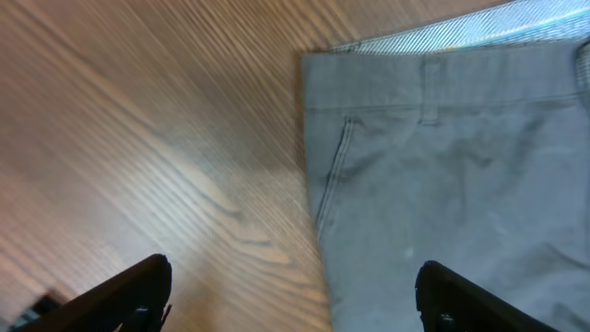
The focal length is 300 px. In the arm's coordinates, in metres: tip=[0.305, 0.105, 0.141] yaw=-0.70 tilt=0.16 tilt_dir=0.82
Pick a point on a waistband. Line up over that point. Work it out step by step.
Waistband: pixel (513, 74)
Spot straight below the gripper: (293, 153)
Error right in the picture: about 0.164 m
Error up in the picture: about 0.065 m
Picture right, in the arm's axes = (cos(yaw), sin(yaw)) = (cos(-0.70), sin(-0.70)) = (0.765, -0.644)
Picture up, in the arm's axes = (-sin(yaw), cos(yaw)) = (0.644, 0.765)
Move = error right * picture right + error up * picture up = 0.164 * (0.765, -0.644) + 0.065 * (0.644, 0.765) = (0.167, -0.056) m
New position = tip + move = (0.305, 0.105) + (0.167, -0.056) = (0.472, 0.049) m
Length of the move = sqrt(0.167^2 + (-0.056)^2) = 0.176 m
Lined up before moving (within 0.02 m)? 0.176 >= 0.02, so no
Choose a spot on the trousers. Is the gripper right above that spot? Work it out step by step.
Trousers: pixel (447, 132)
Spot straight below the gripper: (293, 153)
Error right in the picture: about 0.121 m
Error up in the picture: about 0.019 m
Picture right, in the arm's axes = (cos(yaw), sin(yaw)) = (cos(-0.70), sin(-0.70)) = (0.765, -0.644)
Picture up, in the arm's axes = (-sin(yaw), cos(yaw)) = (0.644, 0.765)
Move = error right * picture right + error up * picture up = 0.121 * (0.765, -0.644) + 0.019 * (0.644, 0.765) = (0.105, -0.063) m
New position = tip + move = (0.305, 0.105) + (0.105, -0.063) = (0.410, 0.042) m
Length of the move = sqrt(0.105^2 + (-0.063)^2) = 0.122 m
Lined up (within 0.02 m)? 0.122 >= 0.02, so no
